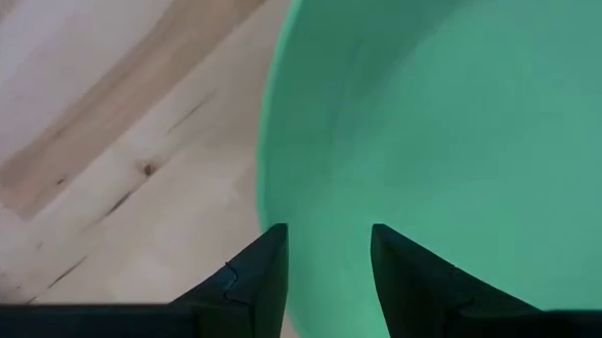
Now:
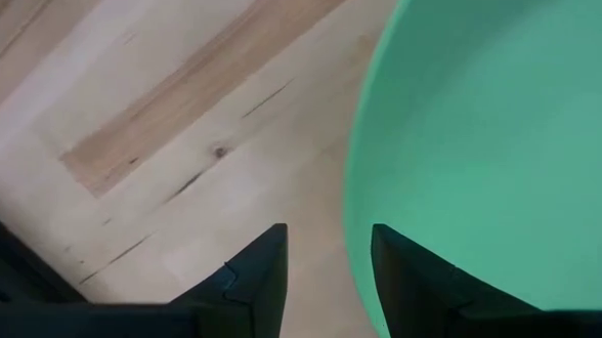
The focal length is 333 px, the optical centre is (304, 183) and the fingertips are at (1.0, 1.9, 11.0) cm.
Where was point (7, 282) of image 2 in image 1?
out of view
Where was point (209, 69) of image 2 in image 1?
[129, 82]
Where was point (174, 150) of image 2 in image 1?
[101, 168]
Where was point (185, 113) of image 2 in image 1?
[110, 128]
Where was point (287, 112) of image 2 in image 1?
[212, 125]
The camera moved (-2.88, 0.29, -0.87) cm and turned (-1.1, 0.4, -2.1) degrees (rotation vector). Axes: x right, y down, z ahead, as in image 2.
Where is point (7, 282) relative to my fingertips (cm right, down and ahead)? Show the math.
Match in image 1: out of view, so can't triangulate
Depth by eye: about 15.7 cm
Right of the camera: about -14.2 cm
Down from the camera: about 4.7 cm
Offset = (right, down, depth) - fingertips = (-14.2, 4.7, 15.7) - (1.0, 1.9, 11.0) = (-15.2, 2.8, 4.7) cm
Between the fingers? no
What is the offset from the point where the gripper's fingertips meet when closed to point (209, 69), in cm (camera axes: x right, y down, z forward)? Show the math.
Match in image 1: (129, 82)
Lens distortion: small
Without the rotation = (129, 82) rotated by (1.1, -0.4, 2.1) degrees = (129, 68)
Shift in x = 129 - 209 = -80 px
Pixels from centre = 129 - 304 = -175 px
Depth = (focal length * move right - pixels from centre * move ahead) / shift = (333 * (-2.88) - (-175) * (-0.87)) / (-80) = (-959.04 - 152.25) / (-80) = -1111.29 / (-80) = 13.9 cm
Right of the camera = (x - centre x) * depth / focal length = (209 - 304) * 13.9 / 333 = -4.0 cm
Down from the camera = (y - centre y) * depth / focal length = (69 - 183) * 13.9 / 333 = -4.8 cm
Offset = (right, down, depth) - fingertips = (-4.0, -4.8, 13.9) - (1.0, 1.9, 11.0) = (-5.0, -6.7, 2.9) cm
Between the fingers? no
